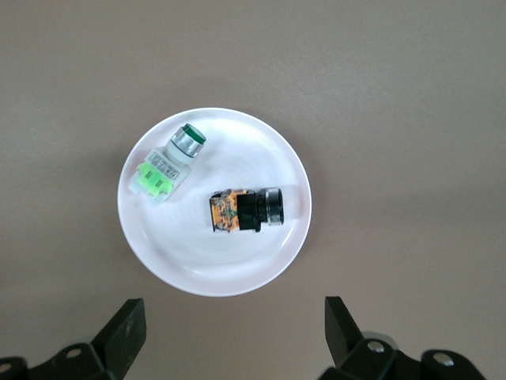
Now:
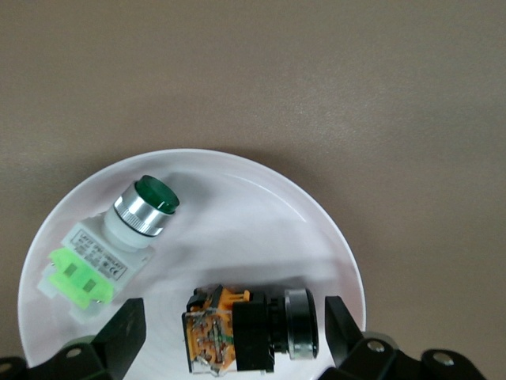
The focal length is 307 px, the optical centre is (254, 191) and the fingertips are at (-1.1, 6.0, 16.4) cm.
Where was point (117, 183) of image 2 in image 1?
[170, 129]
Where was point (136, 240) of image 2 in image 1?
[184, 158]
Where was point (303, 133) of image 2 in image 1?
[293, 104]
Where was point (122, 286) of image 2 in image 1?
[177, 183]
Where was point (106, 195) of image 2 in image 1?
[164, 135]
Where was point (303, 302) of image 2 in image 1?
[276, 194]
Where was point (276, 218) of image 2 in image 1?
[262, 150]
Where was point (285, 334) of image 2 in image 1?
[265, 210]
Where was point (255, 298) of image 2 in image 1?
[249, 192]
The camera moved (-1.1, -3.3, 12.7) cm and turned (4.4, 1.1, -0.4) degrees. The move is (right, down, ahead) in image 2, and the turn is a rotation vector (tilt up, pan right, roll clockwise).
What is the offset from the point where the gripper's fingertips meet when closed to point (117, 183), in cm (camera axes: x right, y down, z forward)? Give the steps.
Match in image 1: (170, 129)
Lens distortion: small
Corrected for the turn = (170, 129) rotated by (-4.4, -1.1, 0.4) degrees = (165, 152)
Parallax in x = 165 - 117 = 48 px
Pixels from centre = 165 - 254 = -89 px
Depth = (focal length · move right - pixels from centre · move ahead) / parallax = (307 · (-1.1) - (-89) · 12.7) / 48 = (-337.7 - (-1130.3)) / 48 = 792.6 / 48 = 16.5 cm
Right of the camera = (x - centre x) · depth / focal length = (117 - 254) · 16.5 / 307 = -7.4 cm
Down from the camera = (y - centre y) · depth / focal length = (183 - 191) · 16.5 / 307 = -0.4 cm
Offset = (right, down, depth) - fingertips = (-7.4, -0.4, 16.5) - (-1.1, 6.0, 16.4) = (-6.3, -6.4, 0.1) cm
Between the fingers? no
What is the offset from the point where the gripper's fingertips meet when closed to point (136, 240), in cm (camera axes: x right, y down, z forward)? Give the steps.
Match in image 1: (184, 158)
Lens distortion: small
Corrected for the turn = (184, 158) rotated by (-4.4, -1.1, 0.4) degrees = (178, 181)
Parallax in y = 181 - 240 = -59 px
Pixels from centre = 181 - 191 = -10 px
Depth = (focal length · move down - pixels from centre · move ahead) / parallax = (307 · (-3.3) - (-10) · 12.7) / (-59) = (-1013.1 - (-127)) / (-59) = -886.1 / (-59) = 15.0 cm
Right of the camera = (x - centre x) · depth / focal length = (136 - 254) · 15.0 / 307 = -5.8 cm
Down from the camera = (y - centre y) · depth / focal length = (240 - 191) · 15.0 / 307 = 2.4 cm
Offset = (right, down, depth) - fingertips = (-5.8, 2.4, 15.0) - (-1.1, 6.0, 16.4) = (-4.7, -3.6, -1.4) cm
Between the fingers? no
